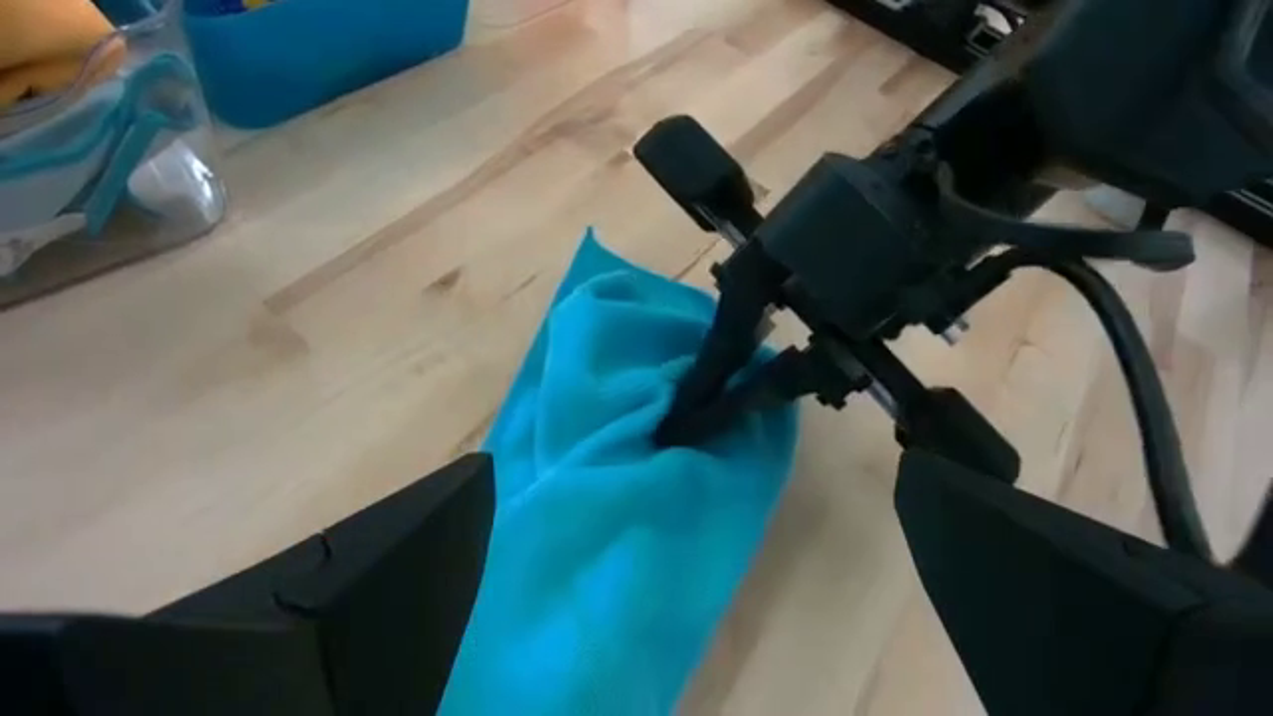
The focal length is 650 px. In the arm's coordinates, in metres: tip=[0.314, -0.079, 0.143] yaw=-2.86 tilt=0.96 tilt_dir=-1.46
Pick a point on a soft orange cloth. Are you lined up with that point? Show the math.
Soft orange cloth: at (54, 50)
Where the gripper would land if lowered straight down: (584, 635)
Offset right in the picture ~ -0.218 m
Offset up in the picture ~ 0.188 m
Picture right, in the arm's axes = (cos(yaw), sin(yaw)) = (cos(-2.86), sin(-2.86)) = (-0.961, -0.278)
Picture up, in the arm's axes = (-sin(yaw), cos(yaw)) = (0.278, -0.961)
Move = offset right * picture right + offset up * picture up = -0.218 * (-0.961, -0.278) + 0.188 * (0.278, -0.961) = (0.262, -0.120) m
New position = tip + move = (0.314, -0.079) + (0.262, -0.120) = (0.576, -0.199) m
Length of the move = sqrt(0.262**2 + (-0.120)**2) = 0.288 m
Lined up (within 0.02 m)? 0.288 >= 0.02, so no
